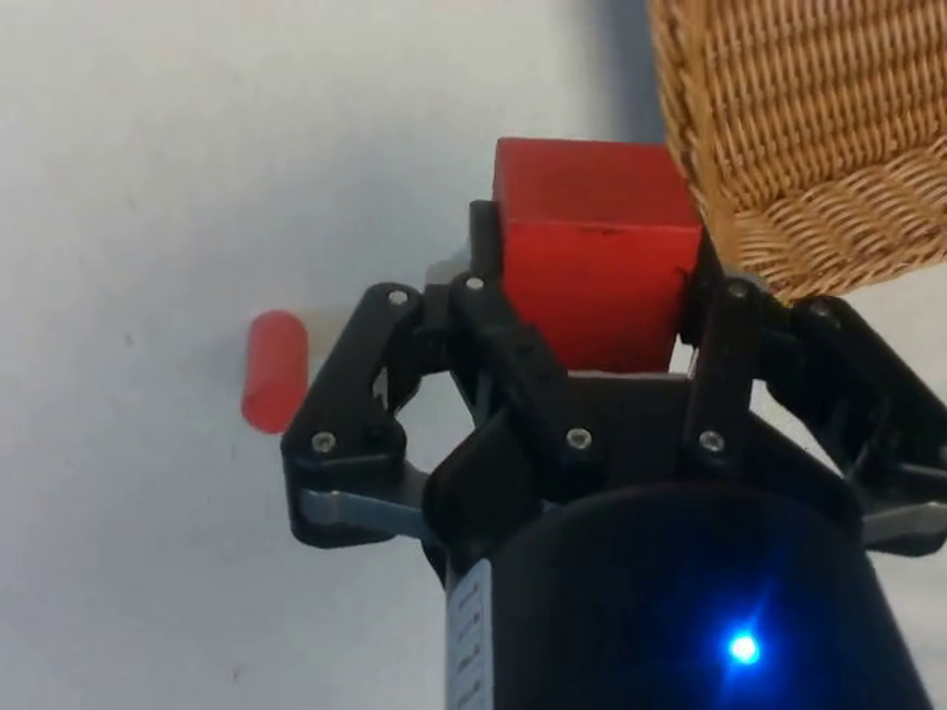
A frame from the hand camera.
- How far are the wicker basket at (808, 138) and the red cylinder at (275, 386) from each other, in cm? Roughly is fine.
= 27
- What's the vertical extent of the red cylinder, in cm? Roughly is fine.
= 6
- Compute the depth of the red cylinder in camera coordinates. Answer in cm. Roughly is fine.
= 39
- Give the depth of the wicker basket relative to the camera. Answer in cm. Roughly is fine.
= 43
